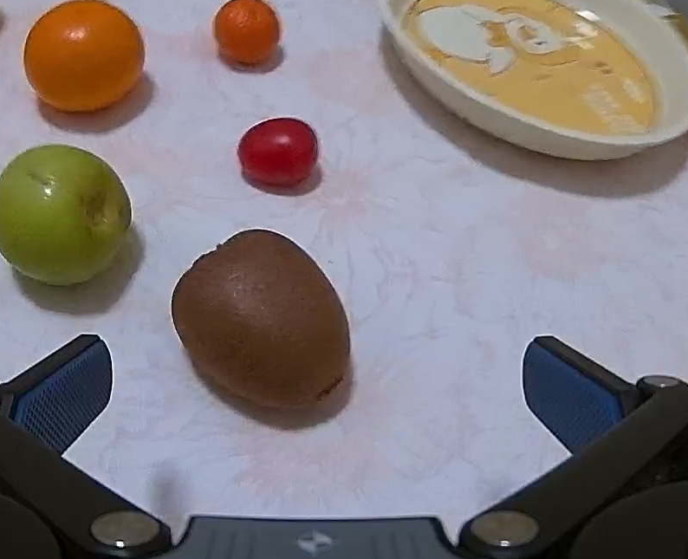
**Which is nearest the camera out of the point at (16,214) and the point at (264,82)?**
Should be the point at (16,214).

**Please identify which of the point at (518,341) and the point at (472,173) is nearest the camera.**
The point at (518,341), I think.

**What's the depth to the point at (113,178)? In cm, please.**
Roughly 22.8 cm from the viewpoint.

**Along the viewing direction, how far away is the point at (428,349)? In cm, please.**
24.8 cm, roughly.

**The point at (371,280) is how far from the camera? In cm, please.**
Somewhere near 26.3 cm.

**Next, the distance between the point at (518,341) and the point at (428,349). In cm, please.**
Around 3.8 cm.

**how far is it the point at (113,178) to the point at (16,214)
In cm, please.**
About 4.0 cm.

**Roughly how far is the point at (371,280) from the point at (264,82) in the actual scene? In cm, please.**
Around 13.0 cm, point to point.

